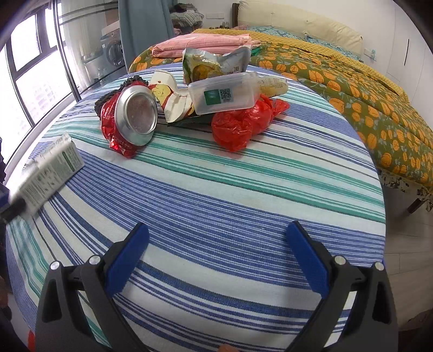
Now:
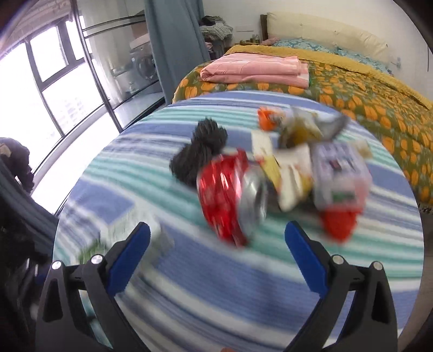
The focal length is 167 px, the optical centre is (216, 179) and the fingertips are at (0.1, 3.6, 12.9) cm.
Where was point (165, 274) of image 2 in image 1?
[70, 187]
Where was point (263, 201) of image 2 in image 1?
[149, 115]
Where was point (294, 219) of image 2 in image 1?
[187, 136]
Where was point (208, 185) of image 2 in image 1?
[106, 109]
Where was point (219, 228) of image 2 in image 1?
[112, 141]
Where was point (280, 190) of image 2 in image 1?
[165, 106]
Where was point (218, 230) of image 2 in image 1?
[111, 142]
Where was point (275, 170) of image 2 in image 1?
[164, 93]
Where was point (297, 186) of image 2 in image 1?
[186, 104]
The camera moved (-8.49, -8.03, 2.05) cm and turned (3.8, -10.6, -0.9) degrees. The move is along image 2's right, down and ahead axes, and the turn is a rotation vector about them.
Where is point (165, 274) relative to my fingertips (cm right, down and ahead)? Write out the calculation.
Match in image 1: (70, 187)
Lens distortion: too large to triangulate
Estimated depth ≈ 14.3 cm
Right of the camera ≈ -5.1 cm
Down from the camera ≈ 9.6 cm
From the fingertips = (right, down, depth) − fingertips = (-5.1, 9.6, 14.3) − (0.1, 3.6, 12.9) = (-5.2, 6.0, 1.4) cm
If I closed now, would that point be between the fingertips? no
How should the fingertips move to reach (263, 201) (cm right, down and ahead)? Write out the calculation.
Match in image 1: (149, 115)
Lens distortion: too large to triangulate
Estimated depth ≈ 13.9 cm
Right of the camera ≈ 4.1 cm
Down from the camera ≈ 1.9 cm
From the fingertips = (right, down, depth) − fingertips = (4.1, 1.9, 13.9) − (0.1, 3.6, 12.9) = (4.0, -1.7, 1.0) cm
If I closed now, would that point be between the fingertips? maybe
